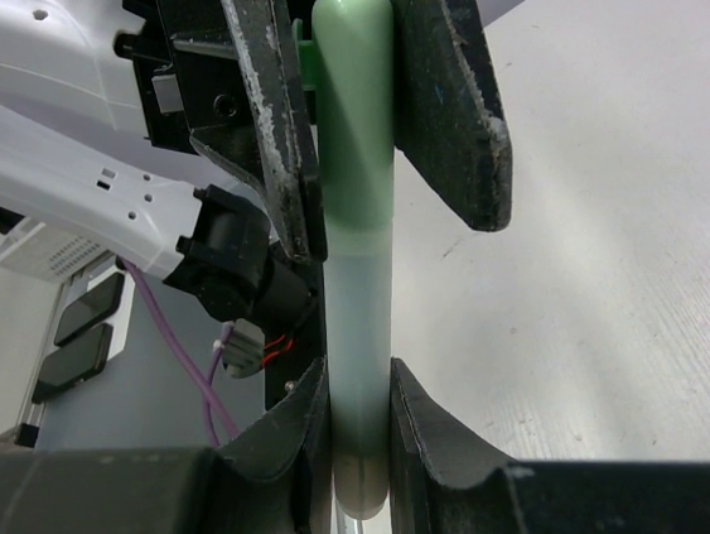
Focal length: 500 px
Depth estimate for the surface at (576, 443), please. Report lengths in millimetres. 292 millimetres.
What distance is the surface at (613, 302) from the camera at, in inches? 12.6 inches.
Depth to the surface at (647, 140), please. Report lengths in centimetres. 36.3 centimetres.
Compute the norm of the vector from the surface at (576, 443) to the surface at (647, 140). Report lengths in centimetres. 22.8 centimetres.
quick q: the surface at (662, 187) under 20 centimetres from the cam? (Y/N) N.
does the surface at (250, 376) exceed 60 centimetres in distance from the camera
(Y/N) N.
